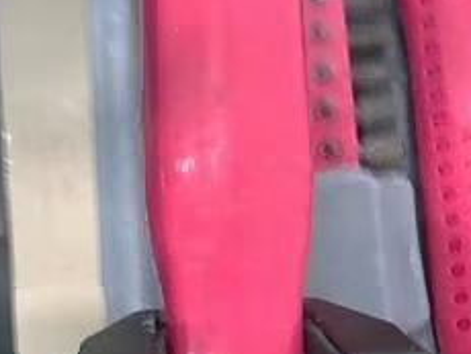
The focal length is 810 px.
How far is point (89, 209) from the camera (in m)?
0.18
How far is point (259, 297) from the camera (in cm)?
8.7
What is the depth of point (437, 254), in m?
0.15
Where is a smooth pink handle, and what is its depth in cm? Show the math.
Position in the image: (230, 172)
Endpoints: (145, 132), (309, 122)
Span in pixels = √((309 − 145)² + (132 − 122)²) = 164 px
True span ≈ 1.9 cm
Distance = focal length × true span / span in pixels = 810 × 1.9 / 164 = 9.4 cm
